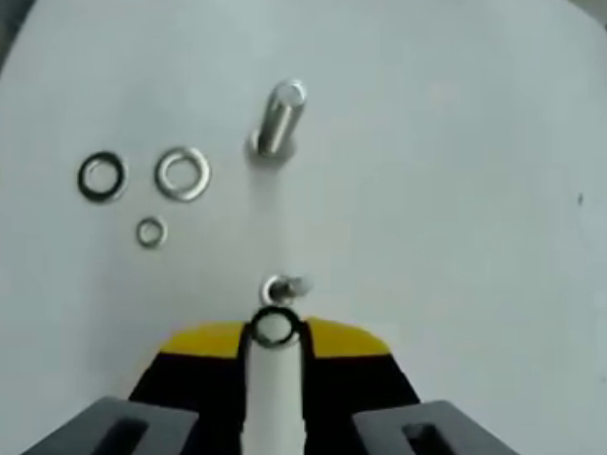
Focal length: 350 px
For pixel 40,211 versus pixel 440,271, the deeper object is pixel 440,271.
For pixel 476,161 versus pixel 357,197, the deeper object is pixel 476,161.
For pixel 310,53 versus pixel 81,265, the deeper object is pixel 310,53.
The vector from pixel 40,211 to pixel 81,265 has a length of 4.8 centimeters.
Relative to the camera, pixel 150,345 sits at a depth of 18.3 centimeters.
